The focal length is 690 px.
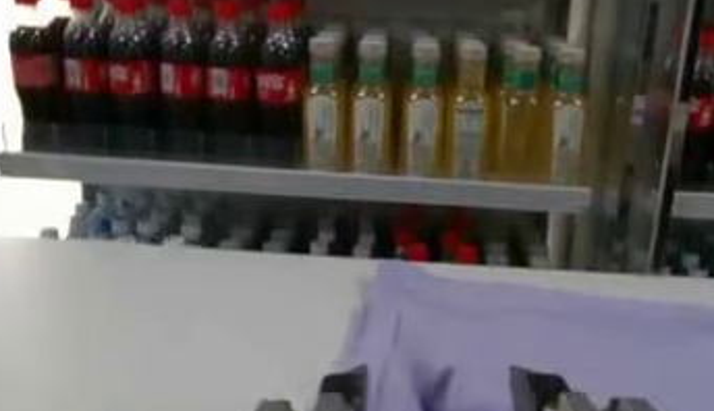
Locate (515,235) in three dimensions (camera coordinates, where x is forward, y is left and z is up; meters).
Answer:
(1.230, -0.290, -0.055)

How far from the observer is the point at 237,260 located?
48.4 centimetres

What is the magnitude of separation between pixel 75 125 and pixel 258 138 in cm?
27.7

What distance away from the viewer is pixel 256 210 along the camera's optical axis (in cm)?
129.9

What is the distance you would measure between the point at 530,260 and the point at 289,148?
1.442ft

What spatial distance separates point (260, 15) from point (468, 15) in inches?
17.44

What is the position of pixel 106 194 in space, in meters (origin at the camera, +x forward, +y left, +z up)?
(1.318, 0.467, 0.021)

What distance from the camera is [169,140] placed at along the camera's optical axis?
3.454 ft

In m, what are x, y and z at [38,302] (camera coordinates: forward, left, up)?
(0.413, 0.187, -0.057)

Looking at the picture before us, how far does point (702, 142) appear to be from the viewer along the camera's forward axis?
3.282ft

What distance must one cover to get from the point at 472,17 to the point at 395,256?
50.0 centimetres

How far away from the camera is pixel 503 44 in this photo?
41.10 inches

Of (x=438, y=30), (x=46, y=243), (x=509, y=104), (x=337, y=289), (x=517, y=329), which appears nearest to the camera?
(x=517, y=329)

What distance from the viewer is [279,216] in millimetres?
1284

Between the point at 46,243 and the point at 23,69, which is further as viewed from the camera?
the point at 23,69

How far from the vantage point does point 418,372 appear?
352mm

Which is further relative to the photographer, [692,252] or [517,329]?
[692,252]

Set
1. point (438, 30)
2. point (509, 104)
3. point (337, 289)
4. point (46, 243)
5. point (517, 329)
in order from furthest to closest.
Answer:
point (438, 30), point (509, 104), point (46, 243), point (337, 289), point (517, 329)

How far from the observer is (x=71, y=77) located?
3.383ft

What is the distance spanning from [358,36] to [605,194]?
462mm

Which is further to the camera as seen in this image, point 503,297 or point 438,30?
point 438,30

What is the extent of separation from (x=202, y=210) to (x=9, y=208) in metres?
0.648

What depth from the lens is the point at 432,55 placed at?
1.001 metres
